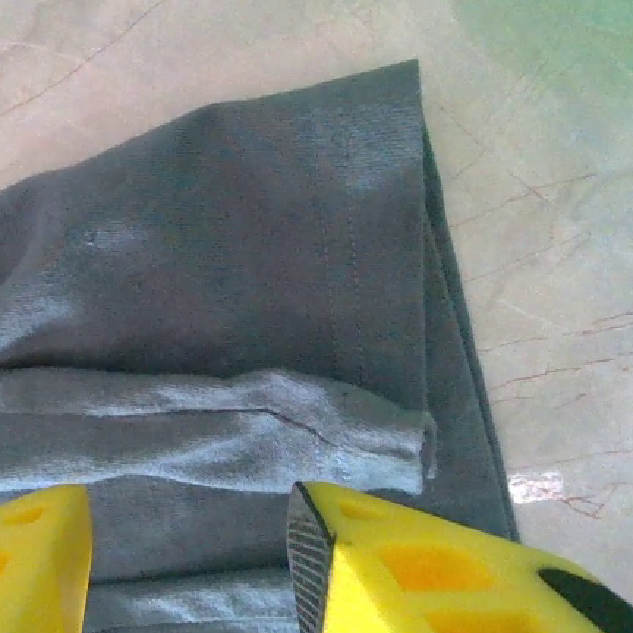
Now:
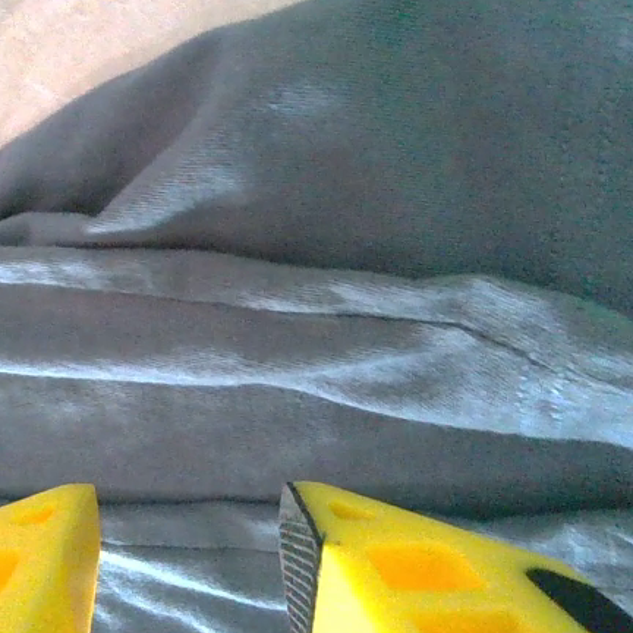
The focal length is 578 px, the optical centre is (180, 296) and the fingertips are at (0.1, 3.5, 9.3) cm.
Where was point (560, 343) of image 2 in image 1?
[336, 422]
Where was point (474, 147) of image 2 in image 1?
[257, 265]
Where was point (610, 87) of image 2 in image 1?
[348, 213]
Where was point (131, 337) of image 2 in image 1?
out of view
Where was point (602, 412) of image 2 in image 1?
[376, 472]
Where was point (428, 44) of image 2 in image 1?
[210, 189]
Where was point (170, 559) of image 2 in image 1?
out of view
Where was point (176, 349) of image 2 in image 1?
[33, 459]
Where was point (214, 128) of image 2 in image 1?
[41, 266]
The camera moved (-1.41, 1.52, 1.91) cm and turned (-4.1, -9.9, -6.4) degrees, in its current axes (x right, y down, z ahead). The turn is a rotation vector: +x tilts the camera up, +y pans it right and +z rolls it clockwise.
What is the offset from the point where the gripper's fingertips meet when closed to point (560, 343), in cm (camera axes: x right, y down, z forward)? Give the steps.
In image 1: (336, 422)
Lens distortion: small
Without the rotation = (336, 422) rotated by (4.1, 9.9, 6.4) degrees = (432, 409)
Disparity in x = 432 − 560 = -128 px
Pixels from centre = 432 − 180 = 252 px
Depth = (focal length × move right − pixels from centre × move ahead) ÷ disparity = (578 × (-1.41) − 252 × 1.91) ÷ (-128) = (-814.98 − 481.32) ÷ (-128) = -1296.3 ÷ (-128) = 10.1 cm
Right of the camera = (x − centre x) × depth ÷ focal length = (560 − 180) × 10.1 ÷ 578 = 6.6 cm
Down from the camera = (y − centre y) × depth ÷ focal length = (343 − 296) × 10.1 ÷ 578 = 0.8 cm
Offset = (right, down, depth) − fingertips = (6.6, 0.8, 10.1) − (0.1, 3.5, 9.3) = (6.5, -2.7, 0.8) cm
Between the fingers? no
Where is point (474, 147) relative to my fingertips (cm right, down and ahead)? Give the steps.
In image 1: (257, 265)
Lens distortion: small
Without the rotation = (257, 265) rotated by (4.1, 9.9, 6.4) degrees = (368, 236)
Disparity in x = 368 − 474 = -106 px
Pixels from centre = 368 − 180 = 188 px
Depth = (focal length × move right − pixels from centre × move ahead) ÷ disparity = (578 × (-1.41) − 188 × 1.91) ÷ (-106) = (-814.98 − 359.08) ÷ (-106) = -1174.06 ÷ (-106) = 11.1 cm
Right of the camera = (x − centre x) × depth ÷ focal length = (474 − 180) × 11.1 ÷ 578 = 5.6 cm
Down from the camera = (y − centre y) × depth ÷ focal length = (147 − 296) × 11.1 ÷ 578 = -2.9 cm
Offset = (right, down, depth) − fingertips = (5.6, -2.9, 11.1) − (0.1, 3.5, 9.3) = (5.5, -6.4, 1.8) cm
Between the fingers? no
